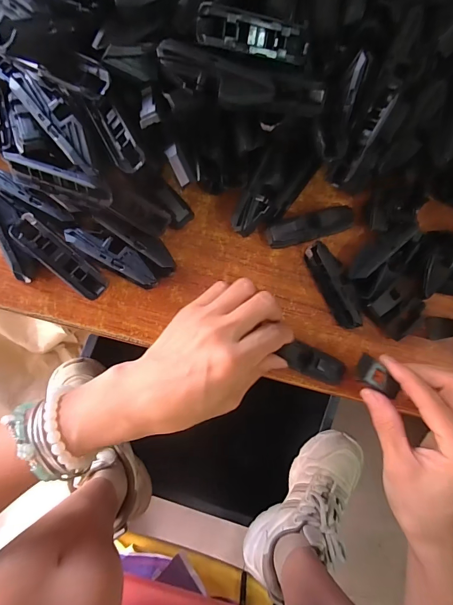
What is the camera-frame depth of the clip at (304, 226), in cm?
27.5
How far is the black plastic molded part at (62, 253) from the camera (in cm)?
25.1
